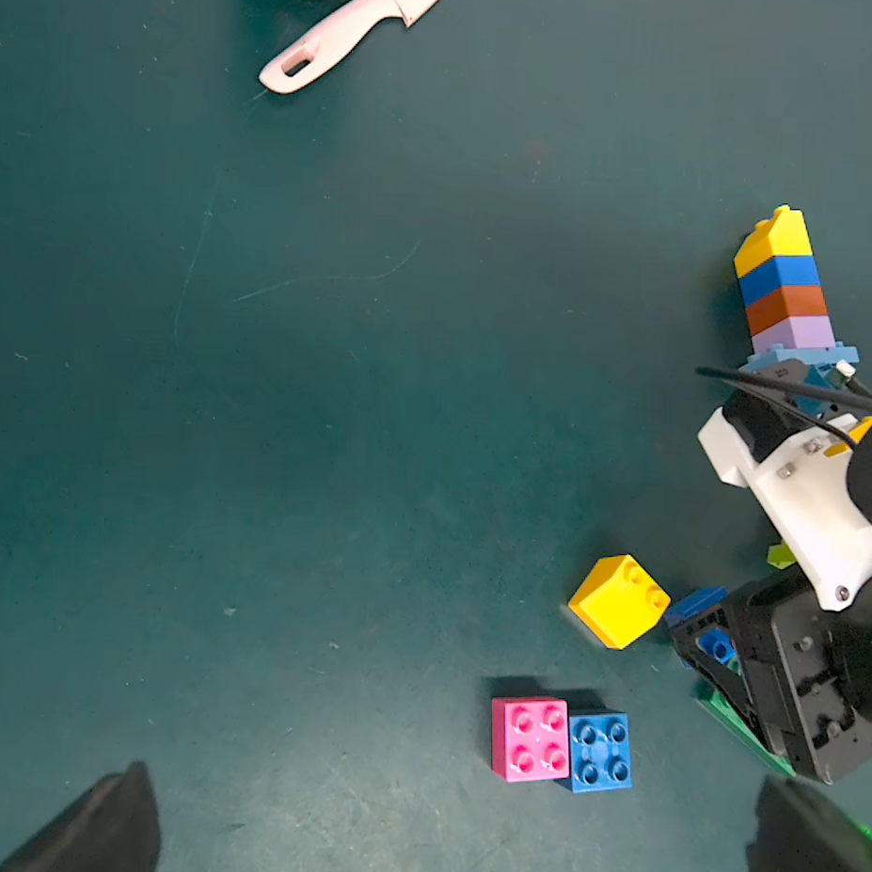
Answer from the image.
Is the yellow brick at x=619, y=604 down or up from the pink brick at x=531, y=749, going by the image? up
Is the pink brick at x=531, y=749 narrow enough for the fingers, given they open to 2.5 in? yes
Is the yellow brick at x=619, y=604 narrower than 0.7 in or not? no
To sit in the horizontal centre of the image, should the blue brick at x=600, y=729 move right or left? left
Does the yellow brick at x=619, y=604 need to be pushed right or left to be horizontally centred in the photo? left
